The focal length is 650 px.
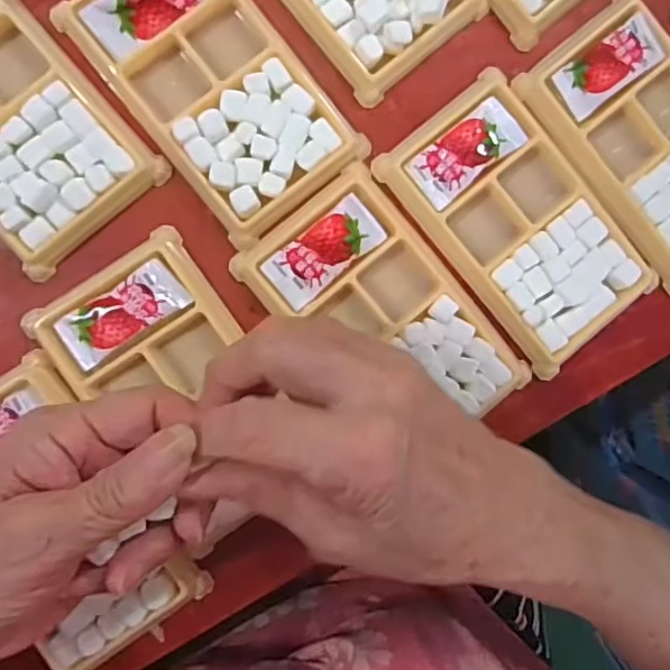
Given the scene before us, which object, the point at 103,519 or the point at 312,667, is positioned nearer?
the point at 103,519

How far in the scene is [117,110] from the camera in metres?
0.306

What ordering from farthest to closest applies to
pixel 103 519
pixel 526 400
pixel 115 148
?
1. pixel 526 400
2. pixel 115 148
3. pixel 103 519

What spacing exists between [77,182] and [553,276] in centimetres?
22.7

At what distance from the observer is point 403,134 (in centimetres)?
31.6

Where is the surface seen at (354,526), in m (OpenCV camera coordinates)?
(0.007, 0.062, 0.217)

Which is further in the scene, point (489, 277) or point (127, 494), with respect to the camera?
point (489, 277)

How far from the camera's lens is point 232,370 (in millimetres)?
224

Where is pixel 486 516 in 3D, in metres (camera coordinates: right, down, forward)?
(0.052, 0.062, 0.225)

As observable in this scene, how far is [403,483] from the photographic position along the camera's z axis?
205 millimetres

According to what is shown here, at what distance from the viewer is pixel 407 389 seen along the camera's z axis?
0.706 ft

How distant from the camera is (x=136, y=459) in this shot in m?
0.228

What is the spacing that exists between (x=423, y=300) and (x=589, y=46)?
5.86 inches

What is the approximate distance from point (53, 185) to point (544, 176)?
0.764 ft

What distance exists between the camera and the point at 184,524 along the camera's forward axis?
0.810ft

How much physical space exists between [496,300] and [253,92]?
0.500ft

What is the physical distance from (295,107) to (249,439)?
168 millimetres

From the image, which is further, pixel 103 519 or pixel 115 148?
pixel 115 148

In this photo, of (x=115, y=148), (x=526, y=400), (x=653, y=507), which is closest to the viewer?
(x=115, y=148)

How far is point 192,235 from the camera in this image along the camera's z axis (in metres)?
0.318

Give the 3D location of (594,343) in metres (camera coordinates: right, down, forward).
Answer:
(0.132, 0.004, 0.324)

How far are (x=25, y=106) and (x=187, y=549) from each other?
21.8cm

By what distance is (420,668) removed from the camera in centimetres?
32.2
